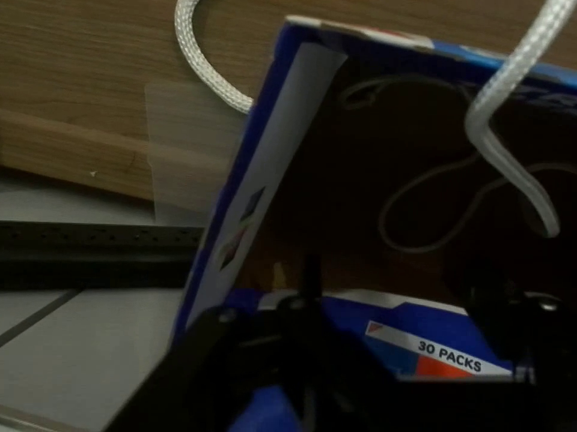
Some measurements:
The point at (20, 138) is at a depth of 432 mm.
Between the point at (52, 297) and the point at (53, 62), the one more in the foreground is the point at (52, 297).
Measured from the camera, the point at (220, 174) is 399 mm away.
Looking through the camera, the point at (89, 218) is about 417 mm away.
The distance of the point at (151, 148) from the point at (259, 38) is about 138 mm.
